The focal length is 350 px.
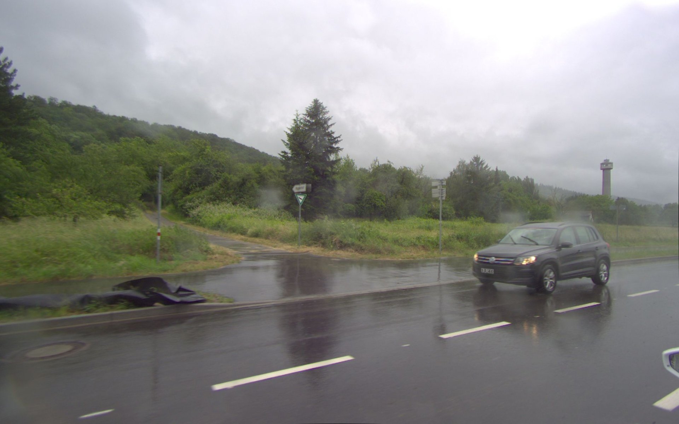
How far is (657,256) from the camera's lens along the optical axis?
17.9m

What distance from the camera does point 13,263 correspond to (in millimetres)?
8392

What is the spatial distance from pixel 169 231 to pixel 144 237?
3.74 ft

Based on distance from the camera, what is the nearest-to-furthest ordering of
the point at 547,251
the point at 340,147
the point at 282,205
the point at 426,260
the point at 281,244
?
1. the point at 547,251
2. the point at 281,244
3. the point at 426,260
4. the point at 282,205
5. the point at 340,147

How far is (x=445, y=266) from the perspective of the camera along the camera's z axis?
1817 centimetres

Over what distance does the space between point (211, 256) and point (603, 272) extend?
12.1m

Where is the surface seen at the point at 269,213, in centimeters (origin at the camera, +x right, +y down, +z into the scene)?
(-855, -17, 4119)

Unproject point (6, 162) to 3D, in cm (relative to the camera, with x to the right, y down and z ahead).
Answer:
(-2258, -340, 2342)

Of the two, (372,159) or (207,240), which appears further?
(372,159)

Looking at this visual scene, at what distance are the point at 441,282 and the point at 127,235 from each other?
9.53 m

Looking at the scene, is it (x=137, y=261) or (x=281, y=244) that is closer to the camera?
(x=137, y=261)

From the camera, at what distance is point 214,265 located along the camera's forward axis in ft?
34.5

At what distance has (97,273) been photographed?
8.66 metres

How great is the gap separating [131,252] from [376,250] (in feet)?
30.3

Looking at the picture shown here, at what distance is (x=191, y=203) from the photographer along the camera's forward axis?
137ft

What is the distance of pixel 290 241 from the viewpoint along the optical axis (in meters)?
18.2

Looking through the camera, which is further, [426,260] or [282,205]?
[282,205]

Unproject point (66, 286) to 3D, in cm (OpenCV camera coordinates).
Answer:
(-661, 165, 836)

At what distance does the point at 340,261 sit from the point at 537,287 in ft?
29.7

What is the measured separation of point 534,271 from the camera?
8.27m

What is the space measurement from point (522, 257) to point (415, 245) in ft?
30.7

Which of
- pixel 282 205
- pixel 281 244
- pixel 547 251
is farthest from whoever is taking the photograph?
pixel 282 205

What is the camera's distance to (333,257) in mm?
13395
